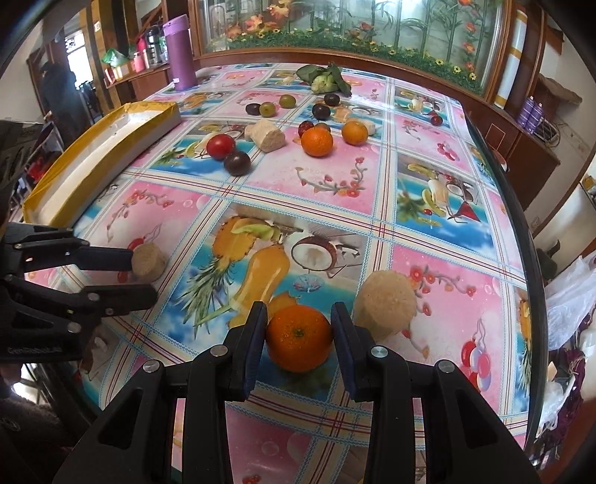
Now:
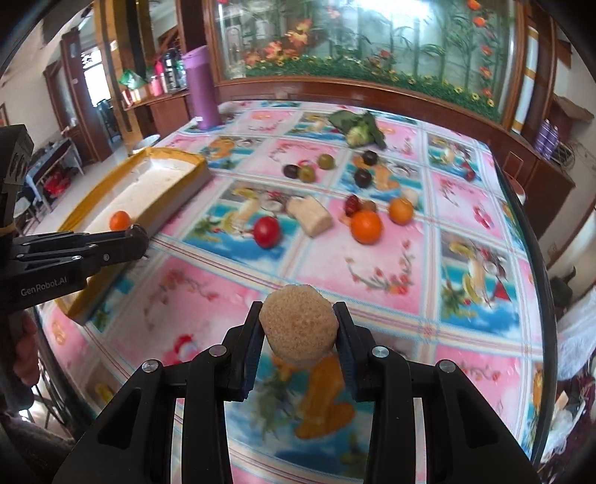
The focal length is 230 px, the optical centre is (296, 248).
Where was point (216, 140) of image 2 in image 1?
[191, 96]
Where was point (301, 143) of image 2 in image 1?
[268, 92]
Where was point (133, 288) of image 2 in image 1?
[101, 212]
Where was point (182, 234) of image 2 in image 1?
[149, 164]
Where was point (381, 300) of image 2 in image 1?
[330, 199]
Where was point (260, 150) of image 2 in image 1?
[229, 99]
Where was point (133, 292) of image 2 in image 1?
[100, 215]
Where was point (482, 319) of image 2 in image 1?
[447, 230]
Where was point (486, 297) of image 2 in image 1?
[450, 212]
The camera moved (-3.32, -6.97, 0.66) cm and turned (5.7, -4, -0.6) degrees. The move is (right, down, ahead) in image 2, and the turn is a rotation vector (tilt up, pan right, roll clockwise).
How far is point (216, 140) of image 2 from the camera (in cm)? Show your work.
In image 1: (191, 96)
Lens distortion: too large to triangulate
Depth by eye: about 42.8 cm
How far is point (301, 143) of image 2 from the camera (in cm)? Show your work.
In image 1: (268, 92)
Lens distortion: too large to triangulate
Depth by eye: about 38.9 cm
